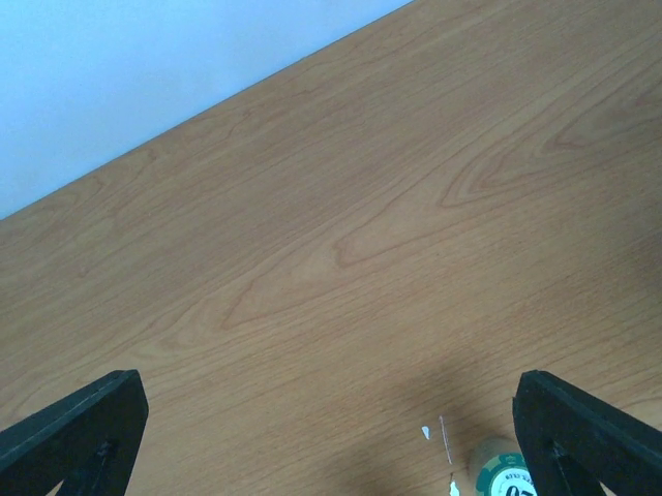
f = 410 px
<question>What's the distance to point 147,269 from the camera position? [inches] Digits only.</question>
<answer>14.0</answer>
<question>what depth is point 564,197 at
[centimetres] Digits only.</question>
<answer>29.8</answer>
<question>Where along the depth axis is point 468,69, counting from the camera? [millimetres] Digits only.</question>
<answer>348</answer>
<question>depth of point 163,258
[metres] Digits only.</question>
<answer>0.356</answer>
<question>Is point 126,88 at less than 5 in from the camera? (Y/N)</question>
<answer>N</answer>
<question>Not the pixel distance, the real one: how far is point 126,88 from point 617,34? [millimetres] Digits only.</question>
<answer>411</answer>
